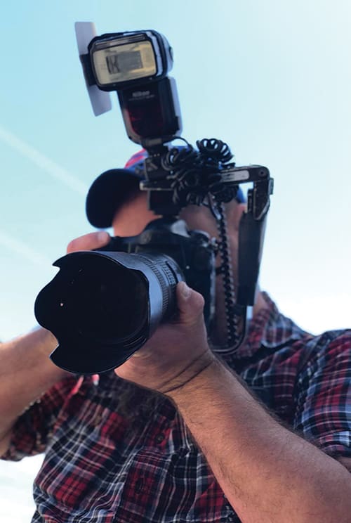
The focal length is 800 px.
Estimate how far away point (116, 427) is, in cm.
96.0
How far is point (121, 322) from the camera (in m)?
0.73
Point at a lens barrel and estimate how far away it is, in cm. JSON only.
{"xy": [106, 306], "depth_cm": 74.2}
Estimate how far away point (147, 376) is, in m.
0.76
